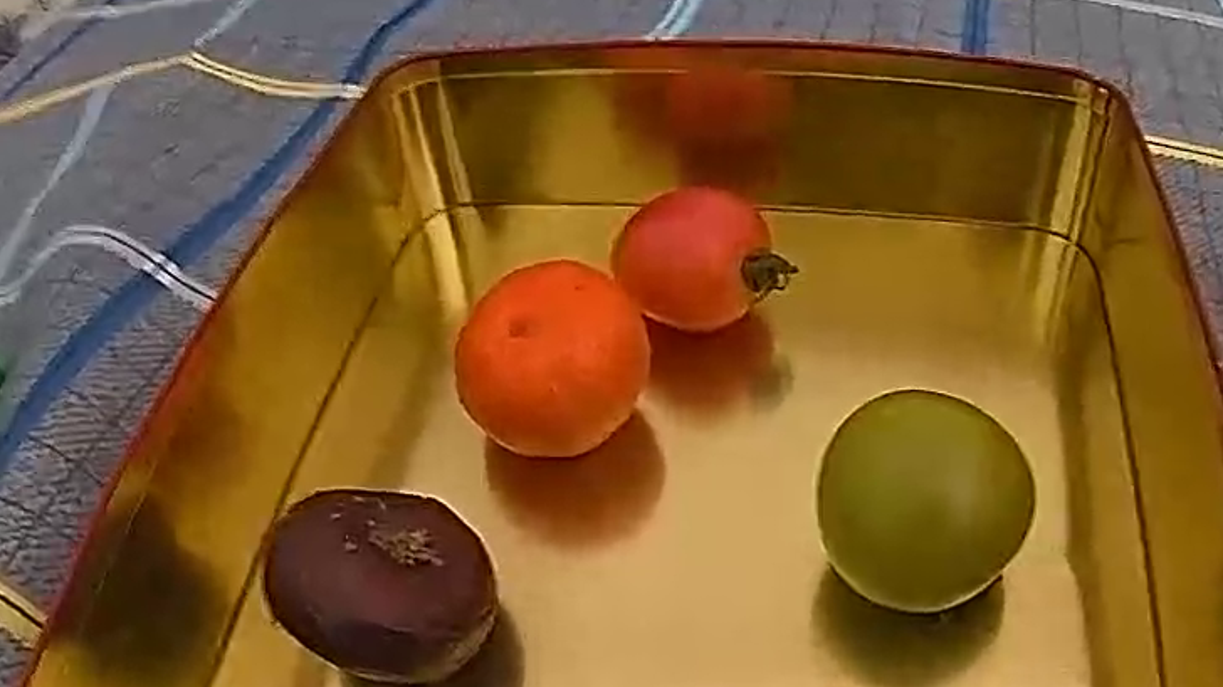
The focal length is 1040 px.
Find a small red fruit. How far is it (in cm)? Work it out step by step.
Pixel: (692, 257)
Opposite edges: (668, 328), (708, 185)
Apparent span = sqrt((708 - 668)**2 + (328 - 185)**2) = 148 px
Physical span ~ 3.2 cm
Depth = focal length * physical span / apparent span = 1040 * 3.2 / 148 = 22.5 cm
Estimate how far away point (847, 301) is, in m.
0.237
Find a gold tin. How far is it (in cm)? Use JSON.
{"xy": [1205, 434], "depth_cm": 16.0}
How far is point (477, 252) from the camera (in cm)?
25.1
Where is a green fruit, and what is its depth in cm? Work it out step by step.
Pixel: (923, 501)
Opposite edges: (925, 390), (925, 615)
Apparent span = 615 - 390 = 225 px
Physical span ~ 3.8 cm
Depth = focal length * physical span / apparent span = 1040 * 3.8 / 225 = 17.6 cm
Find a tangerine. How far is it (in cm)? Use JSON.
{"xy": [553, 358], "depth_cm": 19.0}
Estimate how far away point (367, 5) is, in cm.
35.9
